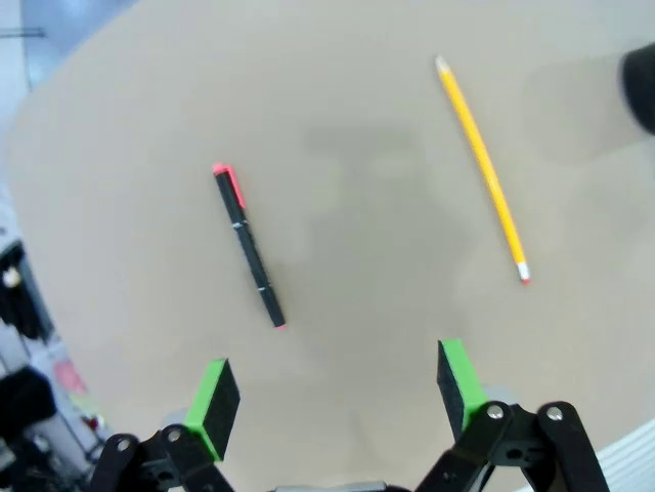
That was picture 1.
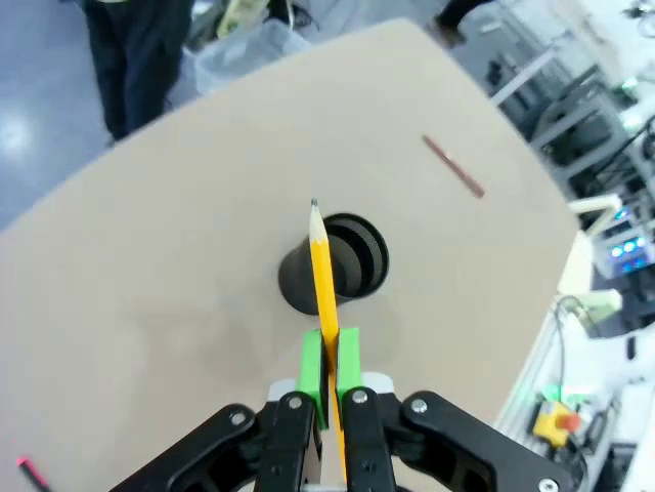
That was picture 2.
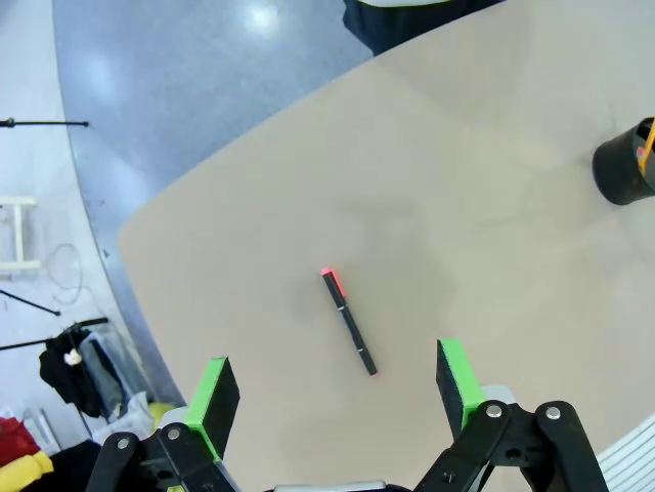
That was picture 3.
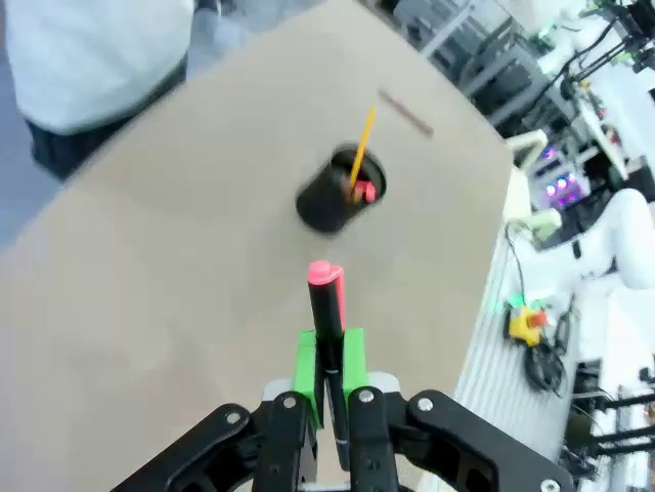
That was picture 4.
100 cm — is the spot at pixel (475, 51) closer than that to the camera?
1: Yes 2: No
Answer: 2
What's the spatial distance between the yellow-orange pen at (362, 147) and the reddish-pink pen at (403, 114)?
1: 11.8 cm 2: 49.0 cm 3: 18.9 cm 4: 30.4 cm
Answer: 4
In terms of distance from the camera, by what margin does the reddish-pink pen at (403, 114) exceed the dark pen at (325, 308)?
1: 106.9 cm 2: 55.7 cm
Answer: 2
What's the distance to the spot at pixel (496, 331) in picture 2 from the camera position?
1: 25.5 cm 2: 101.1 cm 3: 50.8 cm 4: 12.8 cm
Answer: 3
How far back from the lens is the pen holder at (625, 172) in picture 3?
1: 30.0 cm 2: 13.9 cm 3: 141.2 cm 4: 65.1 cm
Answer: 1
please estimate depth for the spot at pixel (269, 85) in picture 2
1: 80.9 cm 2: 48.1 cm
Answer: 2
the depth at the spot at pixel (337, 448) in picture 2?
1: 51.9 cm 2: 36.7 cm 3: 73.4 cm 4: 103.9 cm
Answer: 2
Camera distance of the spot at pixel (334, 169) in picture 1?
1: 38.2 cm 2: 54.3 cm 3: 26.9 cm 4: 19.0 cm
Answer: 3
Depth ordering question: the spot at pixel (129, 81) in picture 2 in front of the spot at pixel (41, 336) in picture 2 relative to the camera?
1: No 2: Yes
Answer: 1
